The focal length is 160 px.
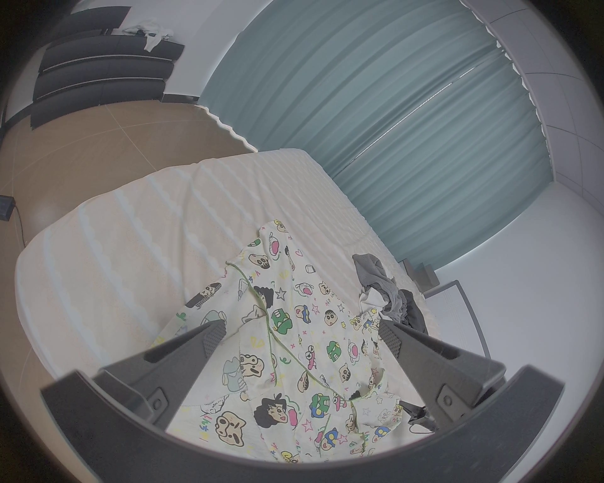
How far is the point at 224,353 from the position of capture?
0.610 ft

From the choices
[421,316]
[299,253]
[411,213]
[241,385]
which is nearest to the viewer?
[241,385]

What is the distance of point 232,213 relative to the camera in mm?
356

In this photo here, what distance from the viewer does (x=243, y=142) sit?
1484 millimetres

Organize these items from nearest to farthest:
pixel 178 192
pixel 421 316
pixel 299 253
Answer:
1. pixel 178 192
2. pixel 299 253
3. pixel 421 316

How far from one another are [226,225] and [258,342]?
235 millimetres

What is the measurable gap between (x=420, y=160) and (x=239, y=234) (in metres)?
1.56

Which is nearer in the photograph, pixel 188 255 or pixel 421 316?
pixel 188 255

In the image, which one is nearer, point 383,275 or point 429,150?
point 383,275

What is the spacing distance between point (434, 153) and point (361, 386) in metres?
1.67

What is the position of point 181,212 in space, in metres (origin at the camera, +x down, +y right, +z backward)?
(-0.055, -0.225, -0.262)

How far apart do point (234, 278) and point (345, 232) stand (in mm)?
631

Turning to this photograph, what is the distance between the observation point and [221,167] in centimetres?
41.2

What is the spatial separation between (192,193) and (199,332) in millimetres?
330

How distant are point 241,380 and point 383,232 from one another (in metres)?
1.73

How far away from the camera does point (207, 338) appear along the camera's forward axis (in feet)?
0.24

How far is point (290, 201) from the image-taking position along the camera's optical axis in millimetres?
575

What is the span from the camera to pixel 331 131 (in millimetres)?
1211

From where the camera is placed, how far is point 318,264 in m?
0.48

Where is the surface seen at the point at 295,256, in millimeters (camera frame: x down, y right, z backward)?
(38, -15, -424)

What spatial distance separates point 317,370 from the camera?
273 millimetres

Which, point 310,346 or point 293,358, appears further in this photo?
point 310,346

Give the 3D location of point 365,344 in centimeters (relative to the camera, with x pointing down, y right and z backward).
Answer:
(30.5, 18.9, -41.7)
